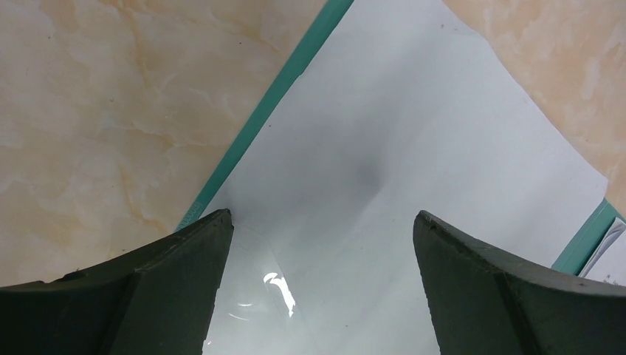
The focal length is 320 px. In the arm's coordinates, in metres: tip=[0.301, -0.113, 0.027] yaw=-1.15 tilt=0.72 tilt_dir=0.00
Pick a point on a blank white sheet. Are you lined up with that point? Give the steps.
Blank white sheet: pixel (405, 131)
Going straight down, the gripper lands at: (306, 207)
Offset right in the image ≈ 0.056 m
Offset up in the image ≈ 0.039 m
Image right, in the arm's axes = (cos(yaw), sin(yaw)) = (cos(-1.15), sin(-1.15)) = (0.408, -0.913)
Image up, in the arm's axes = (-sin(yaw), cos(yaw)) = (0.913, 0.408)
Move = offset right × image right + offset up × image up = 0.056 × (0.408, -0.913) + 0.039 × (0.913, 0.408) = (0.058, -0.035) m
Target = tip + move = (0.301, -0.113) + (0.058, -0.035) = (0.359, -0.148) m
Distance to move = √(0.058² + (-0.035)²) = 0.068 m
Lined up (within 0.02 m)? 0.068 ≥ 0.02, so no
